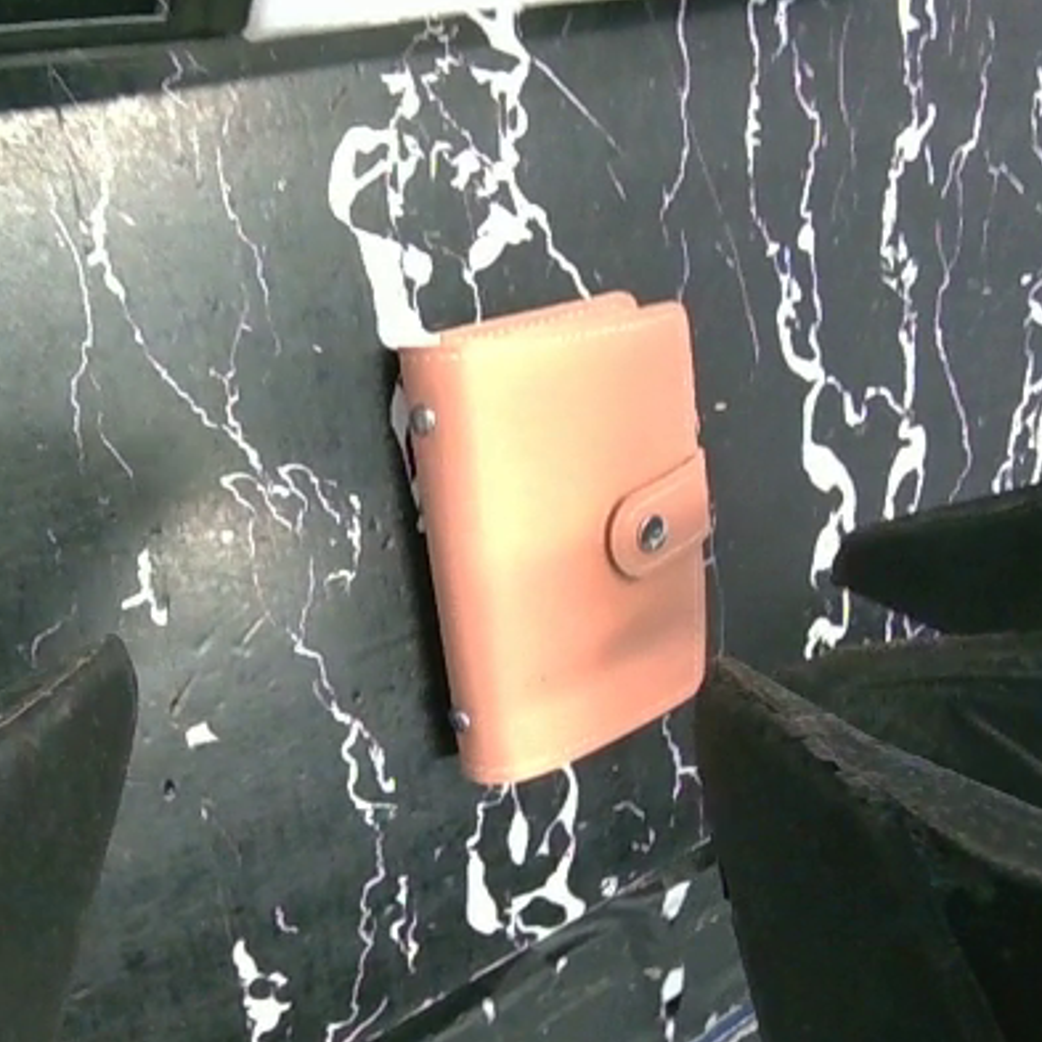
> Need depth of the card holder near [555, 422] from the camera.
23.3 centimeters from the camera.
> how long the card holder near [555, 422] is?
10.8 centimeters or so.
